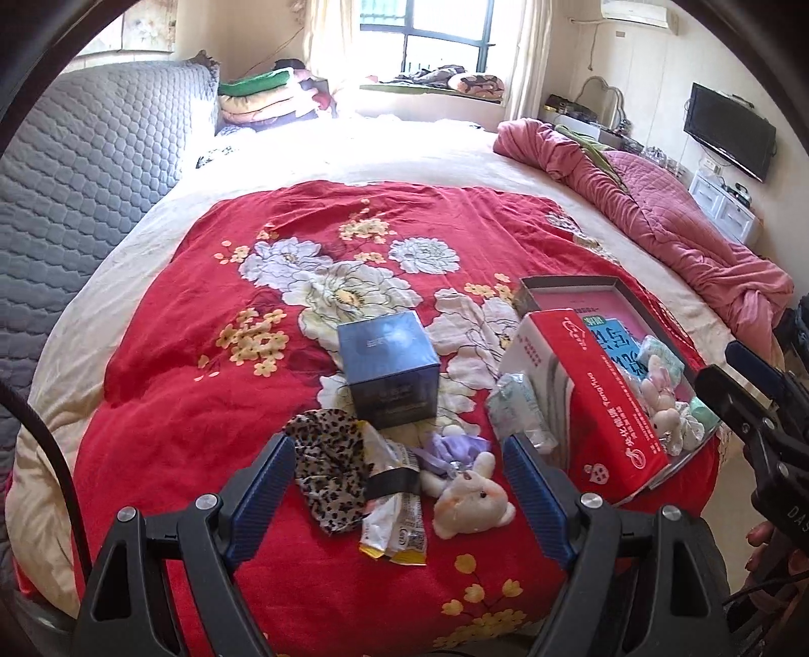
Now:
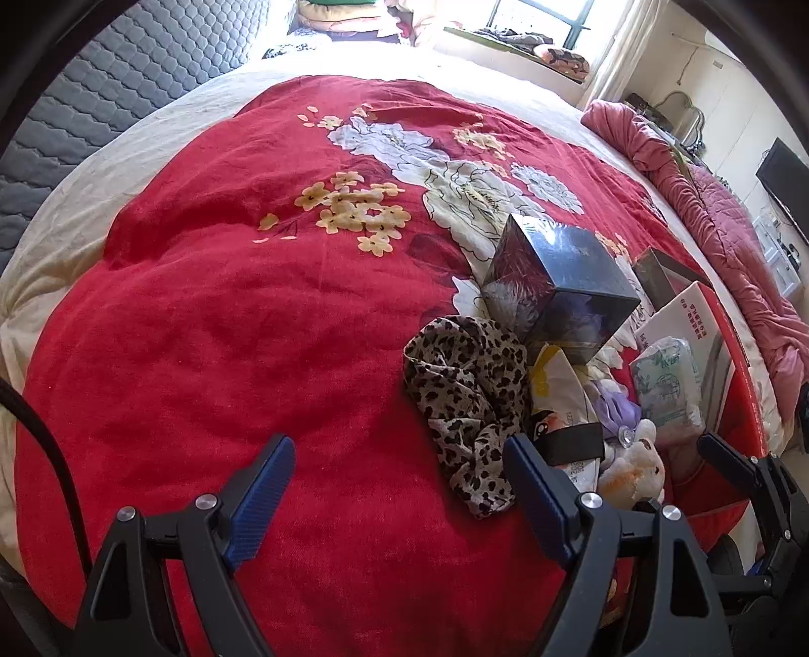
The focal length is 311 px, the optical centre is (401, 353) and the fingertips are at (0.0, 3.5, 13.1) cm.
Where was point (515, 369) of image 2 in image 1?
[349, 439]
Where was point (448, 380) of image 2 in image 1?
[300, 455]
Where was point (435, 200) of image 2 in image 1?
[309, 316]
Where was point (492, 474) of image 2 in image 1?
[334, 508]
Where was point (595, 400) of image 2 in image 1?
[428, 446]
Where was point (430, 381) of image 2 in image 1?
[291, 456]
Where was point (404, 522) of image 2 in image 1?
[284, 540]
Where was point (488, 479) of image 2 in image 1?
[331, 511]
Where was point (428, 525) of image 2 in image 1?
[299, 541]
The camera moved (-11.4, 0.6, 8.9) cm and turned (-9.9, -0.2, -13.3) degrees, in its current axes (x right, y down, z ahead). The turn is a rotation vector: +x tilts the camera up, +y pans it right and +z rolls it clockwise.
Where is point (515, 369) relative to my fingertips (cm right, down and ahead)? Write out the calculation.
Match in image 1: (349, 439)
Lens distortion: small
With the camera's turn undone = (349, 439) rotated by (9.9, 0.2, 13.3) degrees = (340, 370)
Shift in x = 340 − 515 = -175 px
Pixels from centre = 340 − 401 = -61 px
Depth = (focal length × move right − pixels from centre × move ahead) / shift = (311 × (-11.4) − (-61) × 8.9) / (-175) = (-3545.4 − (-542.9)) / (-175) = -3002.5 / (-175) = 17.2 cm
Right of the camera ≈ 6.6 cm
Down from the camera ≈ 0.9 cm
Offset = (right, down, depth) − fingertips = (6.6, 0.9, 17.2) − (0.0, 3.5, 13.1) = (6.6, -2.6, 4.1) cm
If I closed now, would that point be between the fingertips? no
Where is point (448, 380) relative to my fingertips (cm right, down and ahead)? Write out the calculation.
Match in image 1: (300, 455)
Lens distortion: too large to triangulate
Estimated depth ≈ 14.9 cm
Right of the camera = (x − centre x) × depth / focal length = (448 − 401) × 14.9 / 311 = 2.3 cm
Down from the camera = (y − centre y) × depth / focal length = (380 − 353) × 14.9 / 311 = 1.3 cm
Offset = (right, down, depth) − fingertips = (2.3, 1.3, 14.9) − (0.0, 3.5, 13.1) = (2.3, -2.2, 1.8) cm
If I closed now, would that point be between the fingertips? no
